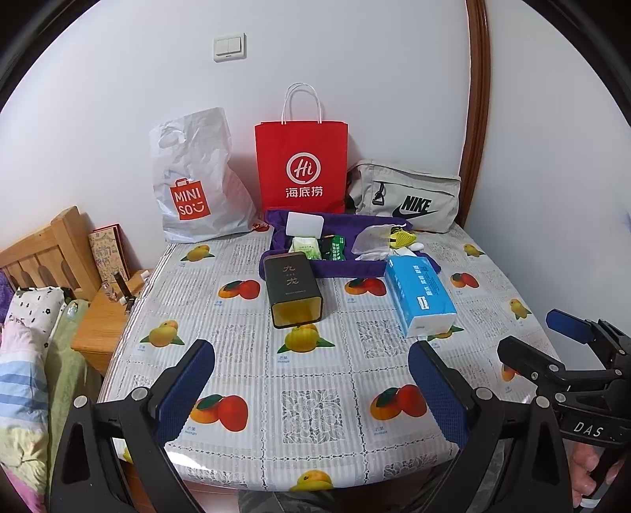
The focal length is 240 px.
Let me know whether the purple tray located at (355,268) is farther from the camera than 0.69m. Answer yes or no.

no

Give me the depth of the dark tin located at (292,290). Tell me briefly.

Maybe 0.371m.

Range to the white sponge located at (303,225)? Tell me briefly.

Somewhere near 0.550m.

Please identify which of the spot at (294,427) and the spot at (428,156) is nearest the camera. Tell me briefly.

The spot at (294,427), I think.

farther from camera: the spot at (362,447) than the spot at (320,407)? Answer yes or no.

no

